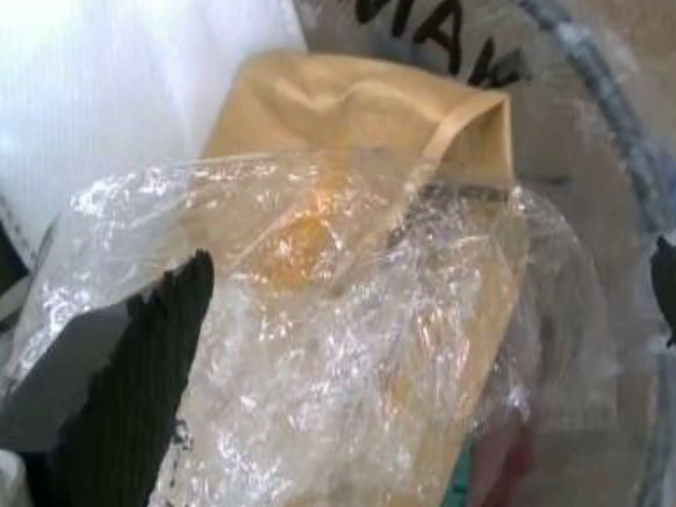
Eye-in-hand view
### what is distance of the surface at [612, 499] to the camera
around 19.5cm

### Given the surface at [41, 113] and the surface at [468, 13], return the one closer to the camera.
the surface at [41, 113]

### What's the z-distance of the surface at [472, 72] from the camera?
around 25.1cm

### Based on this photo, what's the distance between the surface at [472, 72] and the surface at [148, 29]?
around 13.4cm

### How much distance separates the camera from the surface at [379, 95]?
around 21.2cm

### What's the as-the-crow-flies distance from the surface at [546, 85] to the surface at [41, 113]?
around 18.4cm

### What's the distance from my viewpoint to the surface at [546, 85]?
around 22.8cm

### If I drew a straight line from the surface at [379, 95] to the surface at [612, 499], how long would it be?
around 14.0cm

